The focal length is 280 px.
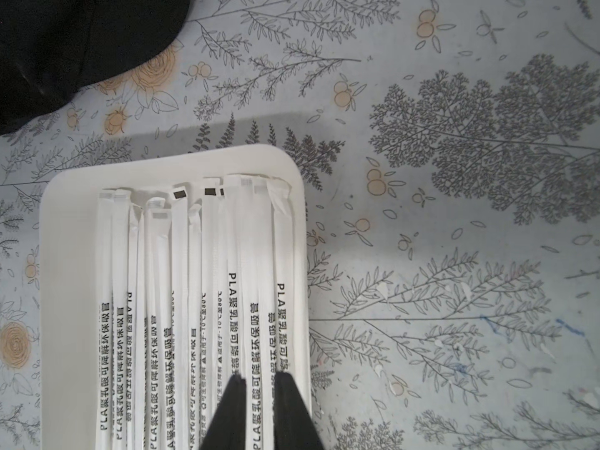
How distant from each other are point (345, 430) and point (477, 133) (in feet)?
0.62

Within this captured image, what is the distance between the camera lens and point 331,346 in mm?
188

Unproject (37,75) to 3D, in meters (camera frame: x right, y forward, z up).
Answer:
(-0.199, 0.187, 0.106)

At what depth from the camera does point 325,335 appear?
189 mm

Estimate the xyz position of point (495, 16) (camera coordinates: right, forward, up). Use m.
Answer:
(0.113, 0.186, 0.114)

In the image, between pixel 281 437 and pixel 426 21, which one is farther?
pixel 426 21

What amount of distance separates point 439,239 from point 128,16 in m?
0.27

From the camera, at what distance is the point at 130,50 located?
0.676 ft

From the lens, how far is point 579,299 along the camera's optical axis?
17.6cm

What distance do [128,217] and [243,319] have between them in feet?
0.38

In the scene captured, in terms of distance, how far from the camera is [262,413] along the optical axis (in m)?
0.18

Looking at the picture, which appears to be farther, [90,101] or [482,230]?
[90,101]

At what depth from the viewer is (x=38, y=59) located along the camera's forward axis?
181 mm

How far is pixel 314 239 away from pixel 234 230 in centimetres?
5.6

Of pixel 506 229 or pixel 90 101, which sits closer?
pixel 506 229

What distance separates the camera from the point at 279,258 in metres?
0.19

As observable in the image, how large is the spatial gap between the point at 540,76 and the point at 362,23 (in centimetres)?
10.5

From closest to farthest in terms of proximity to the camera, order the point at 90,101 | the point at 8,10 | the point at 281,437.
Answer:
the point at 281,437
the point at 8,10
the point at 90,101

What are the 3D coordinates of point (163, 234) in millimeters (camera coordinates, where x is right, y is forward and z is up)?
(-101, 195, -6)

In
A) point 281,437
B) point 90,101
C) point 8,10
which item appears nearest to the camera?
point 281,437

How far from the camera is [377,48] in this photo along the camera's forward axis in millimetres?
193

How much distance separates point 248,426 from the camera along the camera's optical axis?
18.4 cm

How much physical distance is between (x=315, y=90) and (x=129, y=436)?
268 millimetres
